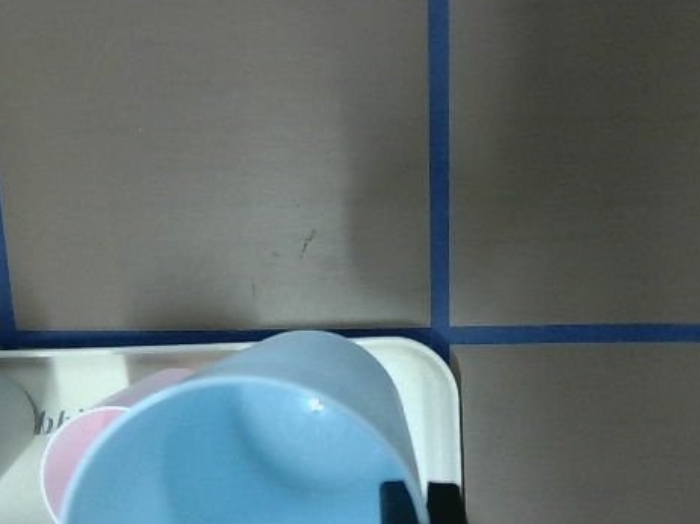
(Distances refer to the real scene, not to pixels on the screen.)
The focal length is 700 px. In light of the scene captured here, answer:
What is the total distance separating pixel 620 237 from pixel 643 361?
0.068 m

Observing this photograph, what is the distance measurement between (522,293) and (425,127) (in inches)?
3.95

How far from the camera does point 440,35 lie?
34.5cm

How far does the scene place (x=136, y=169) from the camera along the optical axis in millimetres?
373

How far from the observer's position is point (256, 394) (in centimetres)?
22.8

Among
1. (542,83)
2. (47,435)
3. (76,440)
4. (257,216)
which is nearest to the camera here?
(76,440)

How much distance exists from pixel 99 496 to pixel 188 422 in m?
0.041

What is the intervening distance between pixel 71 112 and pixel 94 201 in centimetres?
4.7

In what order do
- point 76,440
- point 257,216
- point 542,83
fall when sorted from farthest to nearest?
point 257,216
point 542,83
point 76,440

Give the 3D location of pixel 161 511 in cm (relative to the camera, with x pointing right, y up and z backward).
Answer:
(-5.0, -6.6, -18.5)

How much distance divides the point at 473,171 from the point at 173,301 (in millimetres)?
176

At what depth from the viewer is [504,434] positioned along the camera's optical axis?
380mm

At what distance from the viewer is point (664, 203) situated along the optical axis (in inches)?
13.75

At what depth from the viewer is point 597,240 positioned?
0.356 meters

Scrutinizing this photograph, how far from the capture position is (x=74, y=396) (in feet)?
1.297

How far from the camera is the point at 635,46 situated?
0.337 metres

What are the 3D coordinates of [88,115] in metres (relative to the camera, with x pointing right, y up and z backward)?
(-0.136, 0.076, -0.370)

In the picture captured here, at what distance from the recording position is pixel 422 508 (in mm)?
141

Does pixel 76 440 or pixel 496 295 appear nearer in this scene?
pixel 76 440

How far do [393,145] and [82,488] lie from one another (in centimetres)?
24.1

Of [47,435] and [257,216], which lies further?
[47,435]

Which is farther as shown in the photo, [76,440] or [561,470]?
[561,470]

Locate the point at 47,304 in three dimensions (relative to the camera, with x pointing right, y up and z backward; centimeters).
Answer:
(-16.6, -2.3, -39.2)
